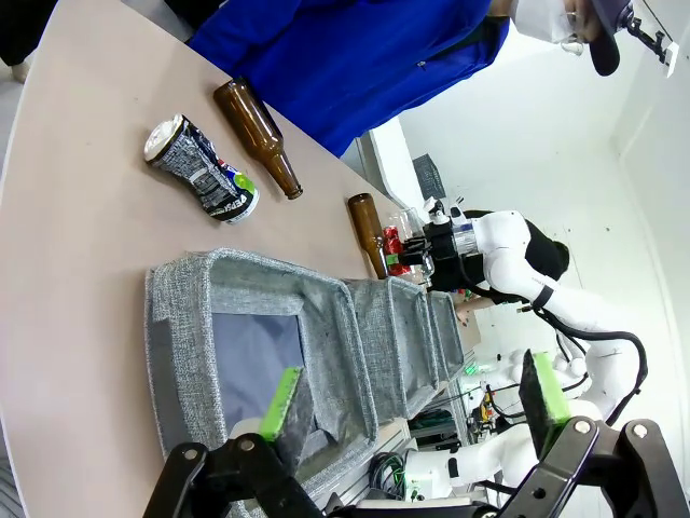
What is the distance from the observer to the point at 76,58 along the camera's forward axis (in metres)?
0.280

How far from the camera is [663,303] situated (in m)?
2.486

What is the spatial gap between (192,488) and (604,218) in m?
3.648

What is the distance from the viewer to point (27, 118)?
0.228 metres

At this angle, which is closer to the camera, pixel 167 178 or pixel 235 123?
pixel 167 178

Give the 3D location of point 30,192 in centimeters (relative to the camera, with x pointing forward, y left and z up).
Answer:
(22.7, 24.1, 5.5)

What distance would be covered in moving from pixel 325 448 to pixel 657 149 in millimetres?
3136

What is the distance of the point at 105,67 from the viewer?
1.034 feet

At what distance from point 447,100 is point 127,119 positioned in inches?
96.51

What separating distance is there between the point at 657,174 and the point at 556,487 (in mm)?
3346

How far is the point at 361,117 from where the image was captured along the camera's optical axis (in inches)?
29.63

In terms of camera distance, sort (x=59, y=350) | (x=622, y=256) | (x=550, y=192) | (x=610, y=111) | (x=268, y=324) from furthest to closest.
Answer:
(x=550, y=192), (x=622, y=256), (x=610, y=111), (x=268, y=324), (x=59, y=350)

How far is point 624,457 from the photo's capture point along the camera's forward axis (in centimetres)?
7.9

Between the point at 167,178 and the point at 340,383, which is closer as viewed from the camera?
the point at 167,178

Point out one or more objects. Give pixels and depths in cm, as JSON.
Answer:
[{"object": "silver-grey can", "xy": [203, 181], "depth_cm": 37.8}]

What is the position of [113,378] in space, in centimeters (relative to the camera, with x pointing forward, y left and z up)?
(25.9, 18.0, -8.8)

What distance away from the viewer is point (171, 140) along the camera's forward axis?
32.5cm

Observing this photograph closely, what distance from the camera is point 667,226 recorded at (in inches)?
91.08
